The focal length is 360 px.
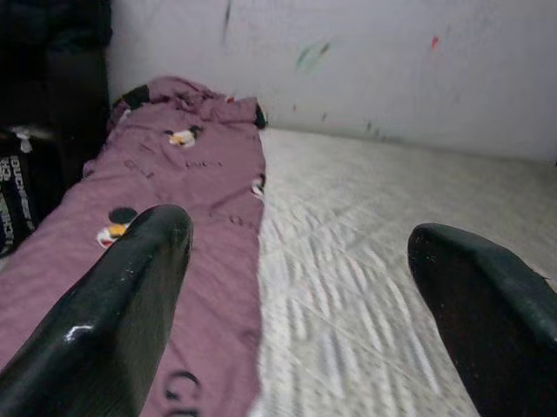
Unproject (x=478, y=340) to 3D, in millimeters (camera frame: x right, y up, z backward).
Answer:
(40, -27, -72)

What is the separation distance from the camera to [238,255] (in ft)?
2.149

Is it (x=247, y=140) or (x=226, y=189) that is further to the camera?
(x=247, y=140)

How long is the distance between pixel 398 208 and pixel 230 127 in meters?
0.603

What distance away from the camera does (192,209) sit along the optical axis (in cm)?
75.1

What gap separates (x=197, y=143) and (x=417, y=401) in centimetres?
83.7

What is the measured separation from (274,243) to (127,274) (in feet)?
2.260

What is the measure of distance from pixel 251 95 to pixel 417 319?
3.289ft

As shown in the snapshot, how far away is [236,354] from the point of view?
47.5 cm

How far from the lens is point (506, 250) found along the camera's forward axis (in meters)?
0.075

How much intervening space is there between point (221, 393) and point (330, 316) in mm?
237

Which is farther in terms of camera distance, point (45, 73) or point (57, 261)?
point (45, 73)

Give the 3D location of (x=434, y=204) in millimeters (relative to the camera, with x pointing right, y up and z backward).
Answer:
(446, 11, -1031)

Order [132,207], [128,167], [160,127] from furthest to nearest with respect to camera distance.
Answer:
[160,127]
[128,167]
[132,207]

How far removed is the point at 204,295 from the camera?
564 millimetres

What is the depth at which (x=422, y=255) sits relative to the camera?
0.318 ft

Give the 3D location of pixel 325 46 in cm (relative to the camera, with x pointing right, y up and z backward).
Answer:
(15.5, 58.0, -126.3)

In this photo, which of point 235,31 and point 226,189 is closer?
point 226,189

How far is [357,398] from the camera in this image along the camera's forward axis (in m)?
0.485

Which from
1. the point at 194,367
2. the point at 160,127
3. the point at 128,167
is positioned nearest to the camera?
the point at 194,367

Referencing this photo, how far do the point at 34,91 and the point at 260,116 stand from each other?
68.2 centimetres

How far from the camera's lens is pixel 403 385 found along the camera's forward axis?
513mm

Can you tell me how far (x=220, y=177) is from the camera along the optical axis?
0.896m
